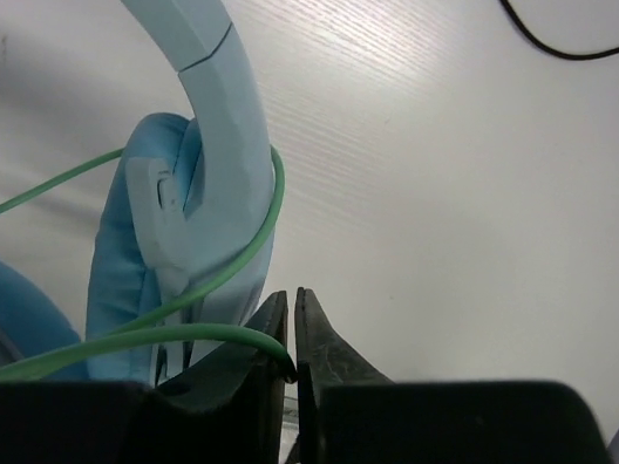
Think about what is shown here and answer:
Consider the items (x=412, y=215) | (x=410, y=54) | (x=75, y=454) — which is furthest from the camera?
(x=412, y=215)

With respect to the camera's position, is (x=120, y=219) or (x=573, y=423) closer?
(x=573, y=423)

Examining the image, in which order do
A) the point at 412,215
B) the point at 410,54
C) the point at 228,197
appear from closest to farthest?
the point at 228,197 < the point at 410,54 < the point at 412,215

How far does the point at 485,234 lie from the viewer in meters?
0.394

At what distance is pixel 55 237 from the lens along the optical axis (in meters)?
0.307

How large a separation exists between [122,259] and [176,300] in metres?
0.020

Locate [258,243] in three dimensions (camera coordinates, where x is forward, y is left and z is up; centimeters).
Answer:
(13.9, 1.5, -0.3)

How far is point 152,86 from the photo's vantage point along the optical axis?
0.295m

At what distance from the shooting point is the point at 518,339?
0.441 meters

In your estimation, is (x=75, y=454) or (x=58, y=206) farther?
(x=58, y=206)

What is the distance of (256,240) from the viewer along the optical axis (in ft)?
0.456

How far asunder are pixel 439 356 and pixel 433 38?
270 millimetres

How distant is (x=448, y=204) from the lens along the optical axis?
37.5cm

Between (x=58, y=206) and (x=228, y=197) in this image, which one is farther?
(x=58, y=206)

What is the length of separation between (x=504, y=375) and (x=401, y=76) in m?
0.305

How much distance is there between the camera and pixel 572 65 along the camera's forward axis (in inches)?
14.42

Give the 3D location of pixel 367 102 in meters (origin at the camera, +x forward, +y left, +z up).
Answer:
(0.333, -0.042, 0.093)

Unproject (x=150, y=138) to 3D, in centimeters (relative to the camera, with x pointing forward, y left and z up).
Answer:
(13.4, 4.6, 2.7)

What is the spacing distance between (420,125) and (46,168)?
0.260 meters

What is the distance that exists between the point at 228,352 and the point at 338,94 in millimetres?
265

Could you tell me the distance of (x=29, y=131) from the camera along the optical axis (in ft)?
0.935

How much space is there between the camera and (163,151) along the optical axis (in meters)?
0.132

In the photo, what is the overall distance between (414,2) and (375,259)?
0.621 feet
